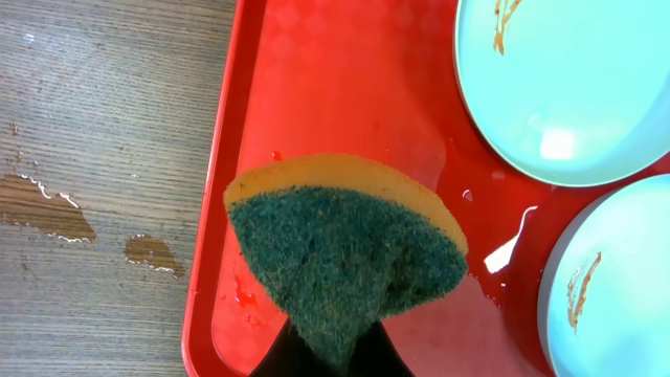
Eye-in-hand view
1. Which is more close to camera, the point at (379,131) or the point at (291,298)?
(A) the point at (379,131)
(B) the point at (291,298)
B
2. Kindly provide the distance between the point at (59,273) and the point at (455,341).
(A) 0.46 meters
(B) 0.83 meters
(C) 0.25 meters
C
3. In this picture, how far from the camera is the point at (32,198)?
(A) 0.19 meters
(B) 0.13 meters
(C) 0.29 meters
A
4. How much further away from here is the point at (455,341) than the point at (59,273)?
(A) 0.04 meters
(B) 0.02 meters
A
5. how far apart the point at (32,198) and the point at (197,330)
(A) 0.12 meters
(B) 0.23 meters
A
